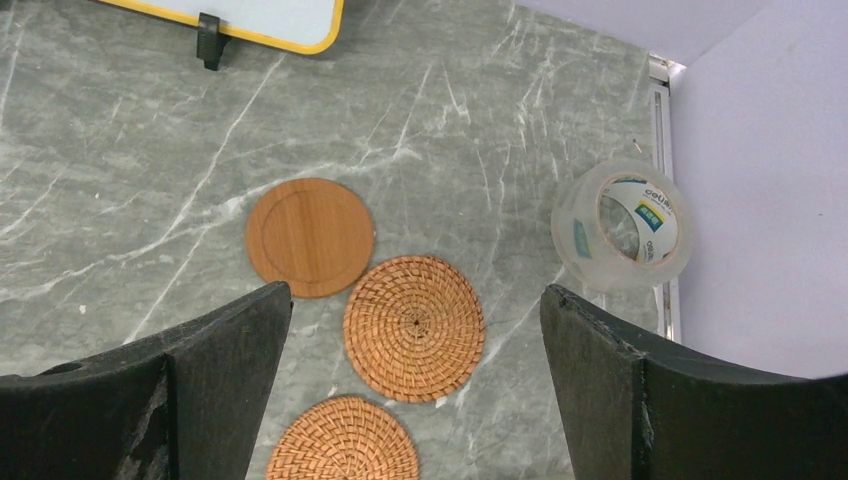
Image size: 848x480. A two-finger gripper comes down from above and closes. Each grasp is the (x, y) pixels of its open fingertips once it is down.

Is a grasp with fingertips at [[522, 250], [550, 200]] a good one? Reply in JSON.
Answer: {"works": false, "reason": "finger_hits_object"}

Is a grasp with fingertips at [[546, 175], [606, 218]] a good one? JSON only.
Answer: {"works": true}

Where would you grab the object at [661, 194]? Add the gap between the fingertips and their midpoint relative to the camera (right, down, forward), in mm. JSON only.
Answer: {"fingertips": [[583, 162], [603, 204]], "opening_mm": 41, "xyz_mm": [144, -49, 386]}

